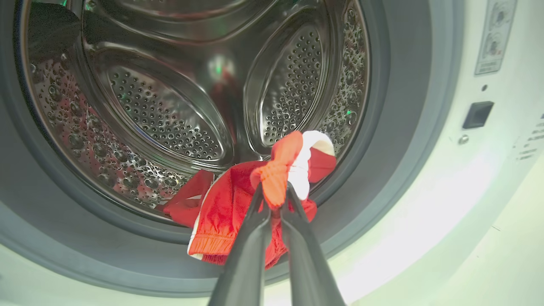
| sensor-to-pixel column 474, row 189 distance | 19 cm |
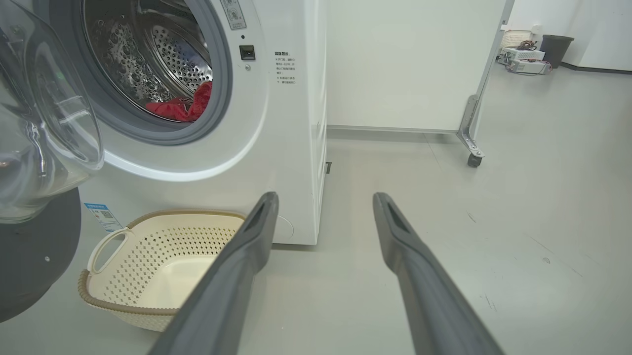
| sensor-to-pixel column 379, row 97 distance | 96 cm |
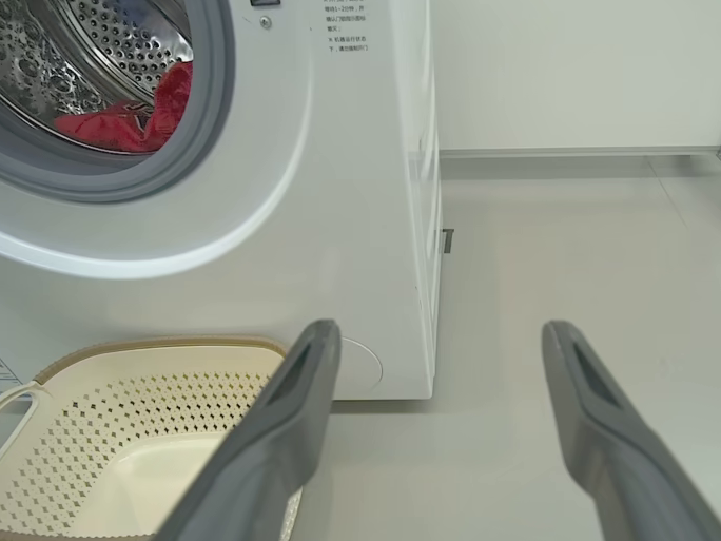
| sensor-to-pixel column 533, row 263 distance | 85 cm |
